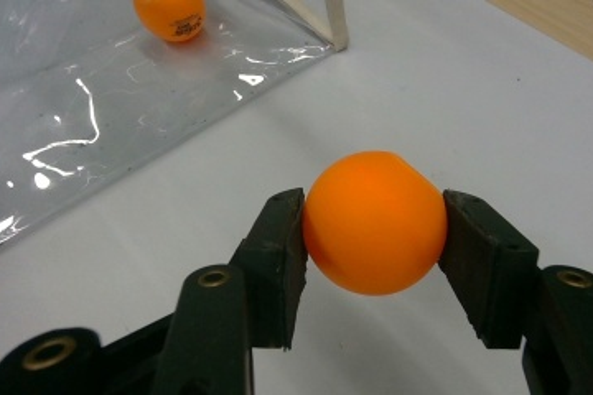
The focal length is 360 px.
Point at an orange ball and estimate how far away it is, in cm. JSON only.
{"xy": [374, 209], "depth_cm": 7.4}
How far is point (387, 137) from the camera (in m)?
0.20
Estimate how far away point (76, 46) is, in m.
0.23
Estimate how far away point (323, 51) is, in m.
0.23
